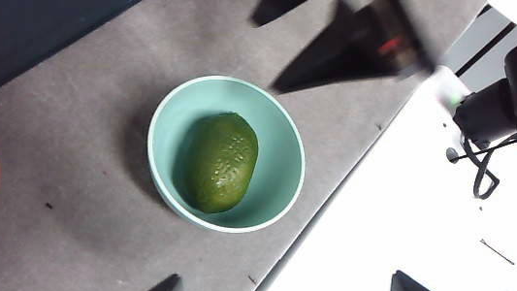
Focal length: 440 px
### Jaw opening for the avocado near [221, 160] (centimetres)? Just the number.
4.9

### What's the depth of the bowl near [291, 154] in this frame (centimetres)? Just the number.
35.5

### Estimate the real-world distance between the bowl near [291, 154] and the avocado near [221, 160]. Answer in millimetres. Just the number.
62

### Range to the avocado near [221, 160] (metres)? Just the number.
0.321

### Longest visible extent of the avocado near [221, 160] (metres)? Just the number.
0.080

